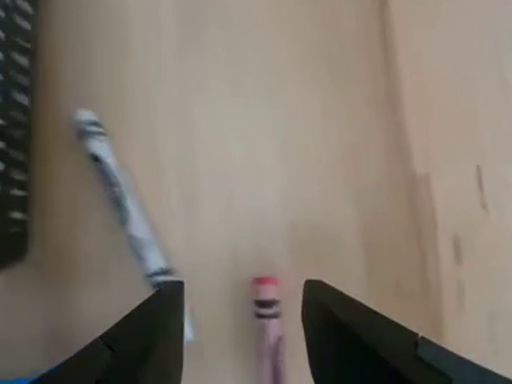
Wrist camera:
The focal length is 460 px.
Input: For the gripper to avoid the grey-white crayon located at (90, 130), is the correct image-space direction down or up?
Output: down
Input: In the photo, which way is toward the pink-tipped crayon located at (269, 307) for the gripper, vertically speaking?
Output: down
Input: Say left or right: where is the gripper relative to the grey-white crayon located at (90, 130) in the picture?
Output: right
